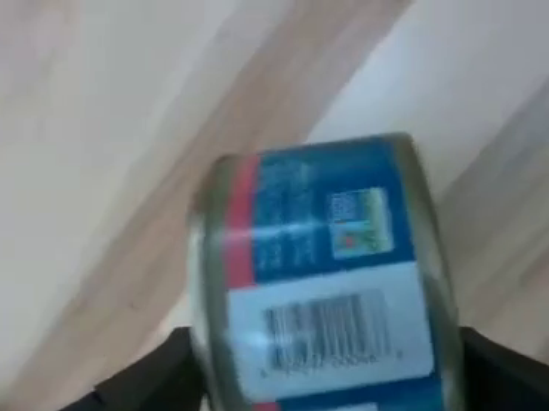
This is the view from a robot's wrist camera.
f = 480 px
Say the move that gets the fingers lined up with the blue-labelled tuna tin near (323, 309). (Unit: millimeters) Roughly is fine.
Along its own axes, the gripper should go toward the blue-labelled tuna tin by 3 mm to the left and 22 mm up.
